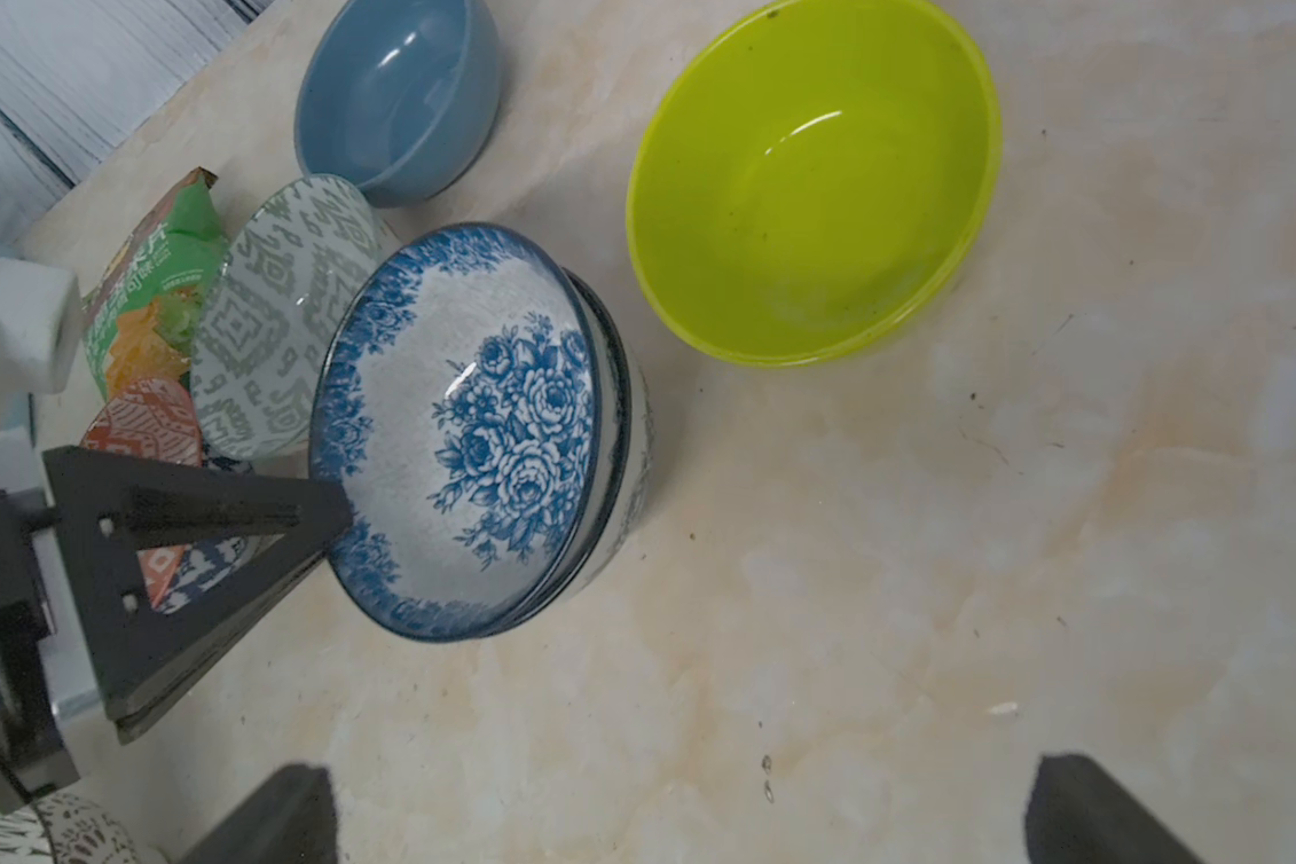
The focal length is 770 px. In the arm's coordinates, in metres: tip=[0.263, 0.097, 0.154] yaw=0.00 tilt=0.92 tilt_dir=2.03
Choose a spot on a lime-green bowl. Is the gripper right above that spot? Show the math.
Lime-green bowl: pixel (821, 147)
Going straight down, the gripper lands at: (932, 684)
Error right in the picture ≈ -0.018 m
Error up in the picture ≈ 0.157 m
Picture right, in the arm's axes = (cos(yaw), sin(yaw)) = (cos(0.00), sin(0.00)) = (1.000, 0.000)
Picture up, in the arm's axes = (-sin(yaw), cos(yaw)) = (0.000, 1.000)
Move = error right · picture right + error up · picture up = -0.018 · (1.000, 0.000) + 0.157 · (0.000, 1.000) = (-0.018, 0.157) m
Goal = tip + move = (0.263, 0.097) + (-0.018, 0.157) = (0.245, 0.254) m
Distance to move = √((-0.018)² + 0.157²) = 0.158 m
Lined up (within 0.02 m)? 0.158 ≥ 0.02, so no
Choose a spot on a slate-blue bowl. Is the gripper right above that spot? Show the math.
Slate-blue bowl: pixel (400, 89)
Going straight down, the gripper lands at: (932, 684)
Error right in the picture ≈ -0.235 m
Error up in the picture ≈ 0.249 m
Picture right, in the arm's axes = (cos(yaw), sin(yaw)) = (cos(0.00), sin(0.00)) = (1.000, 0.000)
Picture up, in the arm's axes = (-sin(yaw), cos(yaw)) = (0.000, 1.000)
Move = error right · picture right + error up · picture up = -0.235 · (1.000, 0.000) + 0.249 · (0.000, 1.000) = (-0.235, 0.249) m
Goal = tip + move = (0.263, 0.097) + (-0.235, 0.249) = (0.028, 0.346) m
Distance to move = √((-0.235)² + 0.249²) = 0.342 m
Lined up (within 0.02 m)? 0.342 ≥ 0.02, so no
